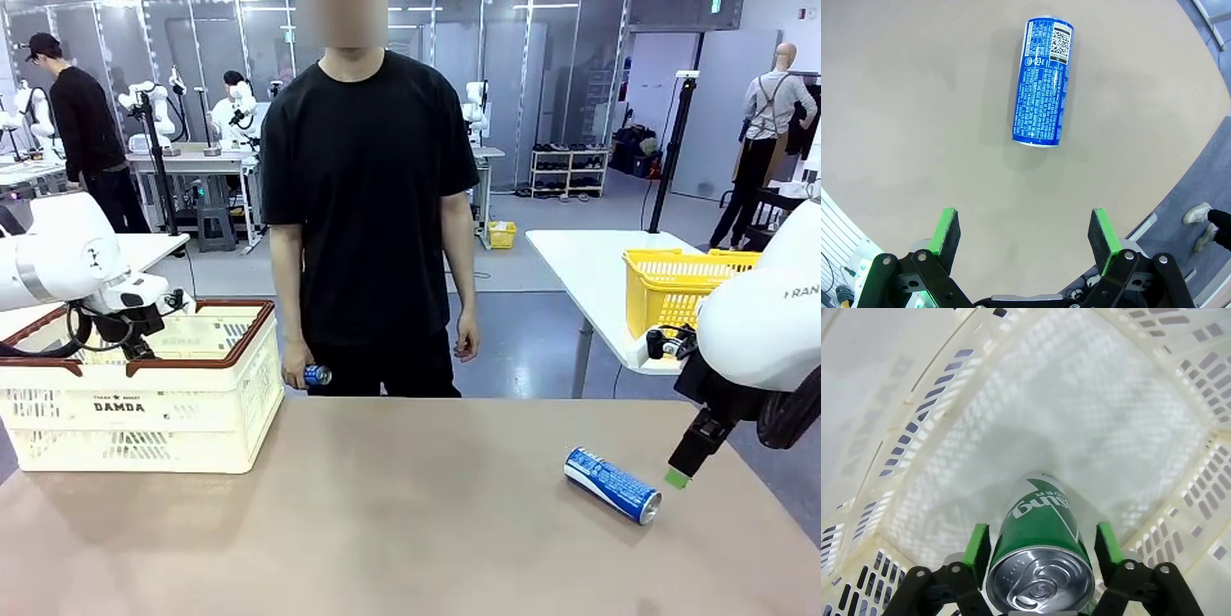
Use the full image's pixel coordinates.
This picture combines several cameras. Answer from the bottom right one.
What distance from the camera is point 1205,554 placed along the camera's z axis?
0.134 meters

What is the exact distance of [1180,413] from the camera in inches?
7.91

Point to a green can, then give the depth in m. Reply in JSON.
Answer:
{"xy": [1040, 551], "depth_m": 0.097}

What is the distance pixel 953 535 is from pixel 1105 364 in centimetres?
23.5

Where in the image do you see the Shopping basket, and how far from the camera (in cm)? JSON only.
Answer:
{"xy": [1090, 423], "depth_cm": 20.9}

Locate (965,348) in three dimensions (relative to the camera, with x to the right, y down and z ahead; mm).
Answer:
(-40, -79, 139)

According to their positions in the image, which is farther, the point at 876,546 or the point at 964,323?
the point at 876,546

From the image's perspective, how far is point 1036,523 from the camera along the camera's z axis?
0.117 m

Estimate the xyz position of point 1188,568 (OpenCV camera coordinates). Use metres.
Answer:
(0.131, 0.082, 0.141)

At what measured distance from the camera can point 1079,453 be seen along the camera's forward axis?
0.707 feet

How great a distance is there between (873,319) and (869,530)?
0.232 metres

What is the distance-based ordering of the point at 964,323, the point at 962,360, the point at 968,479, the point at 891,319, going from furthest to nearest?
the point at 968,479, the point at 962,360, the point at 964,323, the point at 891,319

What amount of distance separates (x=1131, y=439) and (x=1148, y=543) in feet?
0.350

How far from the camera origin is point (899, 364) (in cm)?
9.0

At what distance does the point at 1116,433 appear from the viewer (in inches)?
8.26

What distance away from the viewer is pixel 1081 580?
9.9 cm

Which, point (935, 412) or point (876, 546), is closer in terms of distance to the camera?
point (935, 412)

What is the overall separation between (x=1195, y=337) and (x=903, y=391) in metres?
0.199

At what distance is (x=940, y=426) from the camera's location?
21.0 centimetres
